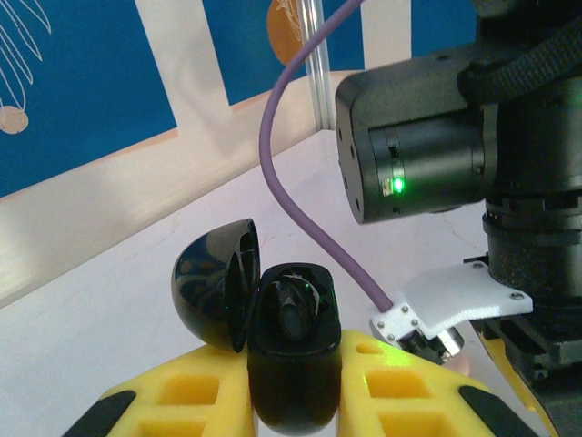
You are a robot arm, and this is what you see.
What's the depth of point 340,357 in this frame?
7.1 cm.

Depth estimate for point 145,15, please.
56.5 cm.

please estimate depth for point 527,310
16.8 cm.

Is it point 448,372 or point 16,157 that's closer to the camera?
Point 448,372.

is the camera less than 30 cm away from point 315,179
No.

Need depth of point 246,176 from the camera.
71.8 cm.

I need the actual distance from point 246,176 to point 16,157, not the on-screen one.
37.0 cm.

